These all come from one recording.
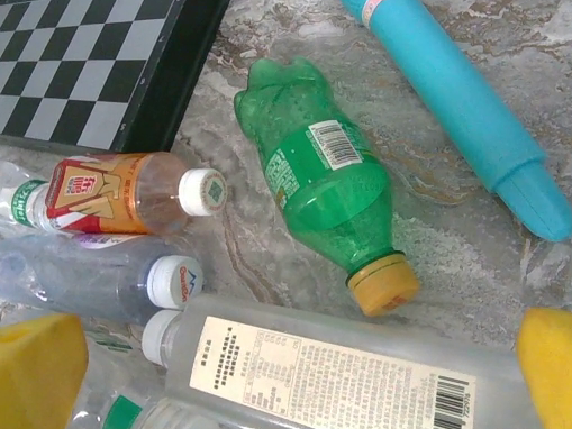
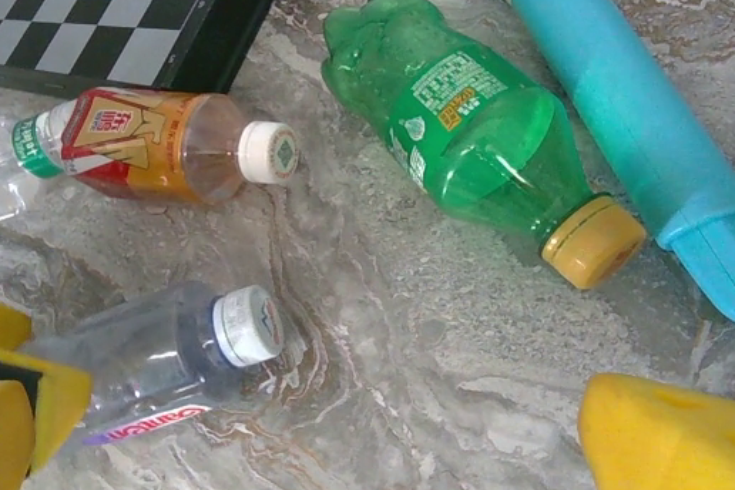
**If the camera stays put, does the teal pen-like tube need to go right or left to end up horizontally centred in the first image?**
left

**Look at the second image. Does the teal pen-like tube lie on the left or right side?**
right

